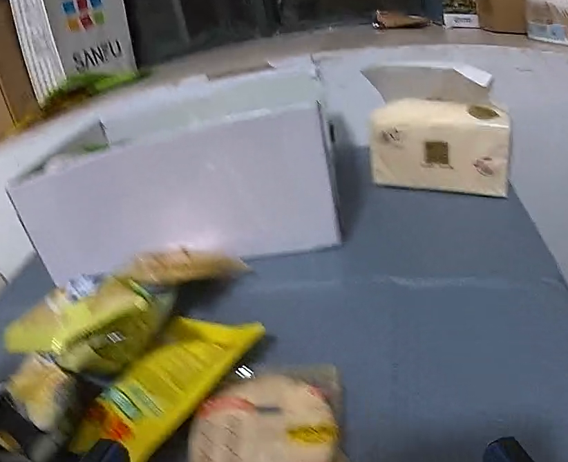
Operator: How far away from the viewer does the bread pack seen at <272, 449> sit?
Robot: 174 mm.
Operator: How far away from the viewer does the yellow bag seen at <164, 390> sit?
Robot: 220 mm.
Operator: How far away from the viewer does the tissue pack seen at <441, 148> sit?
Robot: 370 mm.
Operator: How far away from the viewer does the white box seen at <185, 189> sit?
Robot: 327 mm.
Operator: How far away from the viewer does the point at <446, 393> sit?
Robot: 204 mm.
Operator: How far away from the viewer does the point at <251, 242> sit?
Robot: 349 mm.
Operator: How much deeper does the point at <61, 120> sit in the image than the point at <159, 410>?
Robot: 402 mm.
